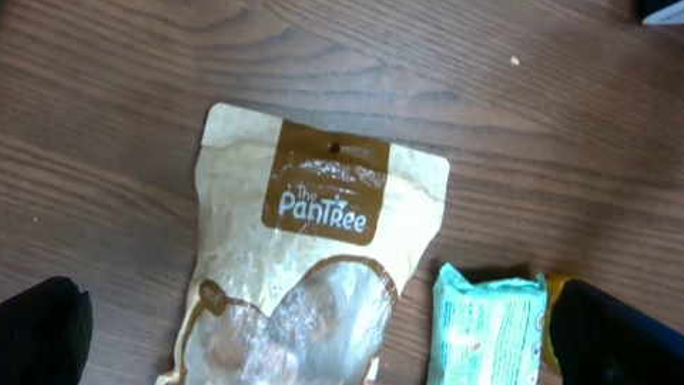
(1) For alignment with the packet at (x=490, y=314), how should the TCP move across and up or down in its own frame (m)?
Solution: 0.116 right / 0.152 down
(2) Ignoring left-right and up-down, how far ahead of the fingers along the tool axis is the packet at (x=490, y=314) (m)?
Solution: 0.142
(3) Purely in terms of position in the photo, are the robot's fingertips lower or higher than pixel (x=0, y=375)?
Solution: higher
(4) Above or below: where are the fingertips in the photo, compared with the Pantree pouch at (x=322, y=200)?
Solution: below
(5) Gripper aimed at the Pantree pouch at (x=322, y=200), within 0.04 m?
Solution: no
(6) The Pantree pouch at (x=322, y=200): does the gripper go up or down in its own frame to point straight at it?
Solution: down
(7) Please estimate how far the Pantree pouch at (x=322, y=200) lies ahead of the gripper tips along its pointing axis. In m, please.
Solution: 0.157
